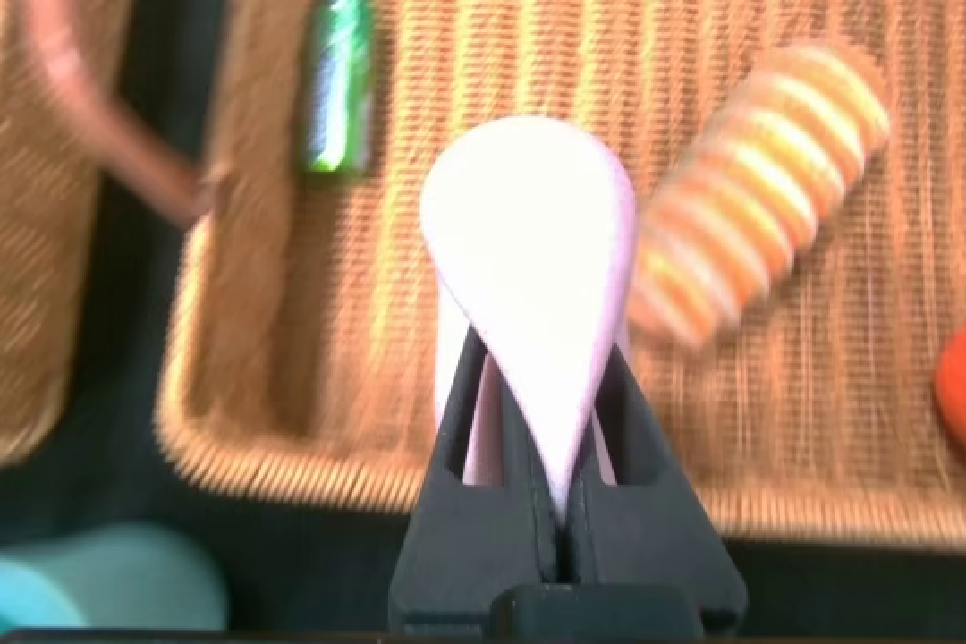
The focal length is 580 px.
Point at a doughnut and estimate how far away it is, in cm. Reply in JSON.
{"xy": [528, 251], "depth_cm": 9.6}
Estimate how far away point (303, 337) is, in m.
0.258
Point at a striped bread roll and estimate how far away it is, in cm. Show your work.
Pixel: (761, 197)
Edge pixels: (644, 329), (859, 55)
Size in pixels = sqrt((859 - 644)^2 + (329 - 55)^2) = 348 px
True size ≈ 14.0 cm
Distance from the camera = focal length * true size / size in pixels = 580 * 14.0 / 348 = 23.3 cm
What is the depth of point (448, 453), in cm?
8.8
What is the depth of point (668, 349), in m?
0.258
